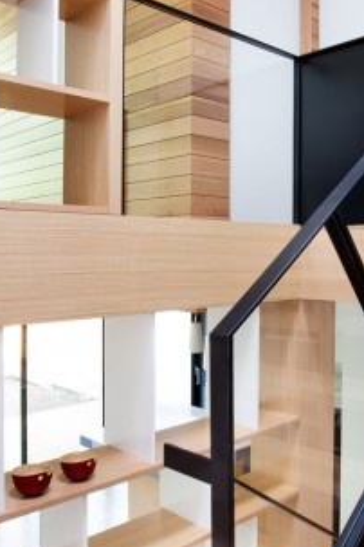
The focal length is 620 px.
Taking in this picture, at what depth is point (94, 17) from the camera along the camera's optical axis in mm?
2371

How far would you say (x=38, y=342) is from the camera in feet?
15.3

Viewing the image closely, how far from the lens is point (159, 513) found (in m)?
2.85

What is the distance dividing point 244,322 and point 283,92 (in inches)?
95.5

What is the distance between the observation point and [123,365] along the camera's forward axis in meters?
2.82

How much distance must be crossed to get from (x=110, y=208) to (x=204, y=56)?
1072 millimetres

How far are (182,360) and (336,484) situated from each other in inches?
57.5

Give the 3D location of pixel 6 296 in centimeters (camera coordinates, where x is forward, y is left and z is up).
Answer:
(189, 51, -7)

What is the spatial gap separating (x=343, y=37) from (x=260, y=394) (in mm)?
3443

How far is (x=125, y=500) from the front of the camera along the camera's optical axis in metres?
3.17

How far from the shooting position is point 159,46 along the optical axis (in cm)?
264

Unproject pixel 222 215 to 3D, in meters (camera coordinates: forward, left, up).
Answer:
(3.25, -0.22, 0.31)

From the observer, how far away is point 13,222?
1892 millimetres

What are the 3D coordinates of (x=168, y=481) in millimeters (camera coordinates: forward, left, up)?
(2734, 51, -894)

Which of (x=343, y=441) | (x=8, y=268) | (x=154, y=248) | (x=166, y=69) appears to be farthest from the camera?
(x=166, y=69)

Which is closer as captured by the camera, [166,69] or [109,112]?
[109,112]

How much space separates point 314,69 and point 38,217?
195 centimetres

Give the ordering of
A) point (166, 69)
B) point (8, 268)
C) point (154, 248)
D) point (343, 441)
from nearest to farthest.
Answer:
point (343, 441) → point (8, 268) → point (154, 248) → point (166, 69)

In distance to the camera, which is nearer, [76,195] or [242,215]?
[76,195]

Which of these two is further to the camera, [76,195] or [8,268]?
[76,195]

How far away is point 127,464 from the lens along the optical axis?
2.70 m

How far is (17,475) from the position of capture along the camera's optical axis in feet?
8.04

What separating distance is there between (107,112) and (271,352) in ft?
3.95
